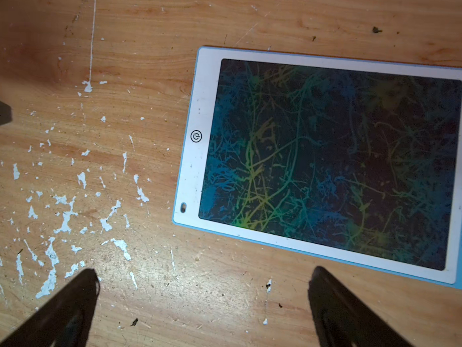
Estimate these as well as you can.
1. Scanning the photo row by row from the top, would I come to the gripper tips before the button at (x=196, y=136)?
no
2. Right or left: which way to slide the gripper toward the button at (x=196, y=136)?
left
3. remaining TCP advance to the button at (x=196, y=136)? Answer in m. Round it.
0.17
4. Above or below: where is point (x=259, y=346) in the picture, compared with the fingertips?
below
